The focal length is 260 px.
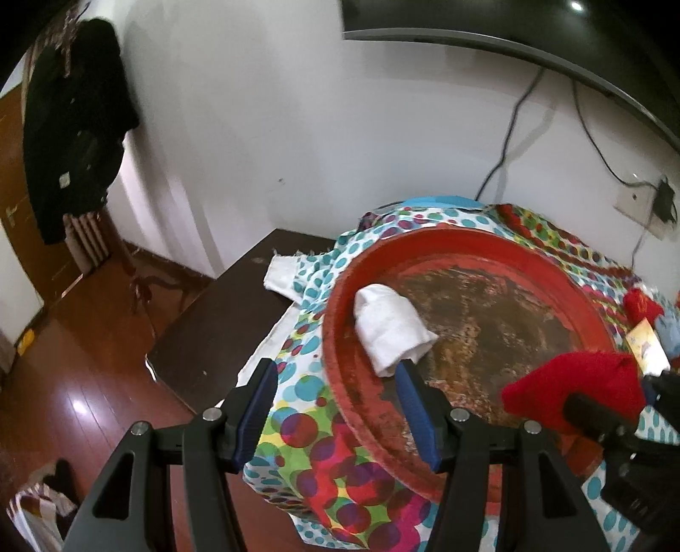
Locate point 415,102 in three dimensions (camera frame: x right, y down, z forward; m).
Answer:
(0.140, -0.332, 0.349)

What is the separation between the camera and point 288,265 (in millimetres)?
568

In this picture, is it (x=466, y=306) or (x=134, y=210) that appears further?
(x=134, y=210)

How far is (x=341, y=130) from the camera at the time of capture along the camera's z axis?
450 millimetres

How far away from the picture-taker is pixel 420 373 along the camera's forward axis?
0.692 feet

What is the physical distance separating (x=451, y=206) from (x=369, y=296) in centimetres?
26.2

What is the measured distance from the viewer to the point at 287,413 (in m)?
0.192

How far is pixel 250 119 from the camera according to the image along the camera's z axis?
51.2 centimetres

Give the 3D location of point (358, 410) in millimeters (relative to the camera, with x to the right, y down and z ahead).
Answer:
(18, 92, 190)

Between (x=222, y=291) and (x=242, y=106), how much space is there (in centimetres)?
46.0

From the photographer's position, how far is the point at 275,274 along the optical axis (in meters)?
0.548

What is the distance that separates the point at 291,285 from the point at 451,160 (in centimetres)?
38.7

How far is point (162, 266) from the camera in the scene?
1.374 meters

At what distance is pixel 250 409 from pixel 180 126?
36.72 inches

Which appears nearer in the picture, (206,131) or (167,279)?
(206,131)

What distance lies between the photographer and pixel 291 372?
0.743 ft

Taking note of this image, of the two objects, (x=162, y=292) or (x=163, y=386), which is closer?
(x=163, y=386)
